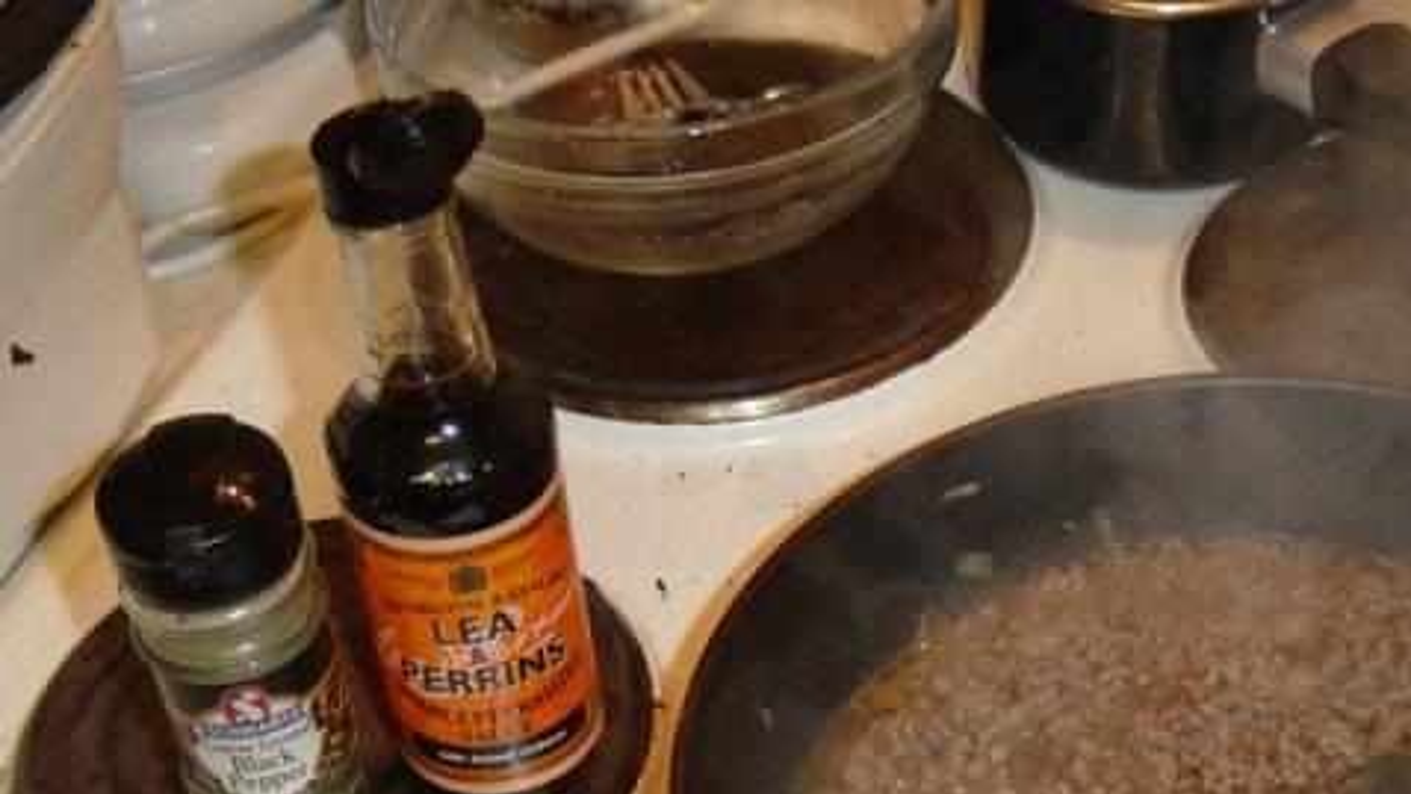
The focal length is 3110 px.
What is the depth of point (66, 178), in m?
0.797
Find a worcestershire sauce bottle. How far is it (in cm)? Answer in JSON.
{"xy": [450, 479], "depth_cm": 68.6}
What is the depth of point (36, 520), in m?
0.839
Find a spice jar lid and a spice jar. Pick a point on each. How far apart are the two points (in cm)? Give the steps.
Spice jar lid: pixel (199, 512), depth ≈ 65.8 cm
Spice jar: pixel (243, 659), depth ≈ 68.6 cm
Offset across the image ≈ 3.1 cm
Depth offset = 68.6 - 65.8 = 2.8 cm
Distance = sqrt(offset across the image^2 + depth offset^2) = sqrt(3.1^2 + 2.8^2) = 4.2 cm
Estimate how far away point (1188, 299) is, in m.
0.895
